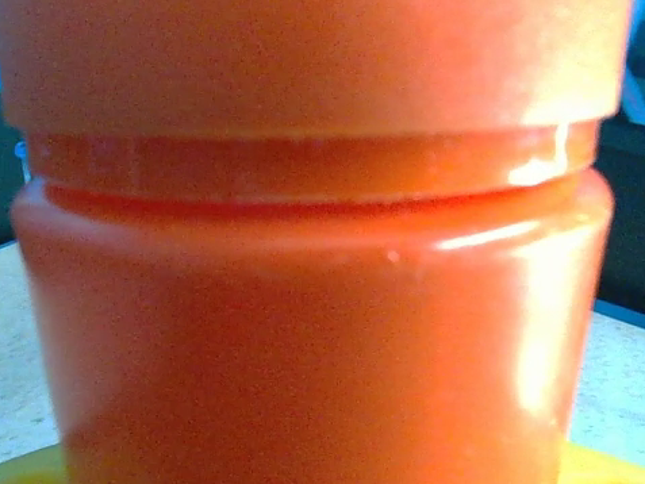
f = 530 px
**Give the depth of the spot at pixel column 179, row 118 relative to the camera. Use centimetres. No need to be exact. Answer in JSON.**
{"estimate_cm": 4}

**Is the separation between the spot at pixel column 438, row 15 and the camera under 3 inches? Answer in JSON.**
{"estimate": true}

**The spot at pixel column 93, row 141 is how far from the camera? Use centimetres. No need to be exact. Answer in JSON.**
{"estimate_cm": 4}

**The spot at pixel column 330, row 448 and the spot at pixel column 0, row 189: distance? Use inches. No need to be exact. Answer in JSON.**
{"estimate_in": 24}

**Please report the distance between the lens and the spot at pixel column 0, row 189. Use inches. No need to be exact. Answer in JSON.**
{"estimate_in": 21}

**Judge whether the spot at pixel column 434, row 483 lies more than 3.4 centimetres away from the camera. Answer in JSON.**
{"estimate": true}

